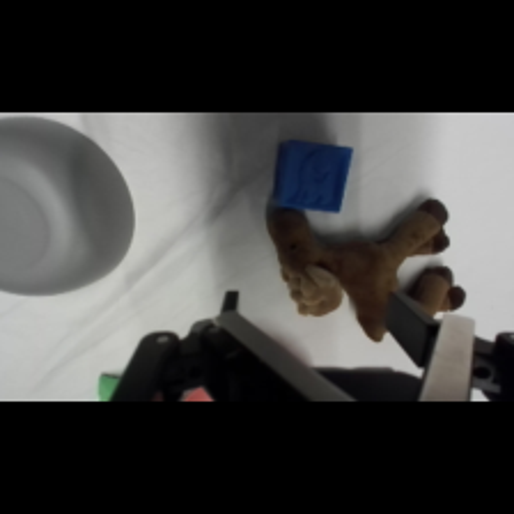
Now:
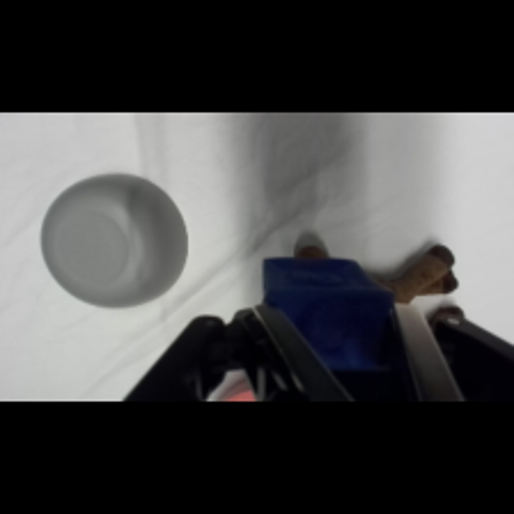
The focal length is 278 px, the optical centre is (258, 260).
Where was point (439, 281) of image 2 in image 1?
[430, 240]
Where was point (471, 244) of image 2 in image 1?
[465, 195]
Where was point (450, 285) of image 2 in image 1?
[441, 244]
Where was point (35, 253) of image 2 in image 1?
out of view
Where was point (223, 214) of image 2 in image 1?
[174, 169]
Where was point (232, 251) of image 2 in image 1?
[191, 216]
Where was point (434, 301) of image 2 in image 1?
[422, 261]
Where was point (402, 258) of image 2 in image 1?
[389, 215]
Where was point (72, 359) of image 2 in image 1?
[10, 353]
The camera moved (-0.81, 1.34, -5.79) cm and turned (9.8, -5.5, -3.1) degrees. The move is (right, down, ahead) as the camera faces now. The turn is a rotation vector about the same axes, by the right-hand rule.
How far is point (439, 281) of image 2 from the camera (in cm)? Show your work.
In image 1: (430, 240)
Lens distortion: small
Corrected for the turn = (430, 240) rotated by (-9.8, 5.5, 3.1) degrees = (470, 299)
Disparity in x = 470 - 439 = 31 px
Pixels from centre = 470 - 258 = 212 px
Depth = (focal length * move right - pixels from centre * move ahead) / disparity = (278 * (-0.81) - 212 * (-5.79)) / 31 = (-225.18 - (-1227.48)) / 31 = 1002.3 / 31 = 32.3 cm
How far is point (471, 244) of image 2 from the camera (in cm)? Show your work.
In image 1: (465, 195)
Lens distortion: small
Corrected for the turn = (465, 195) rotated by (-9.8, 5.5, 3.1) degrees = (507, 253)
Disparity in x = 507 - 471 = 36 px
Pixels from centre = 507 - 258 = 249 px
Depth = (focal length * move right - pixels from centre * move ahead) / disparity = (278 * (-0.81) - 249 * (-5.79)) / 36 = (-225.18 - (-1441.71)) / 36 = 1216.53 / 36 = 33.8 cm
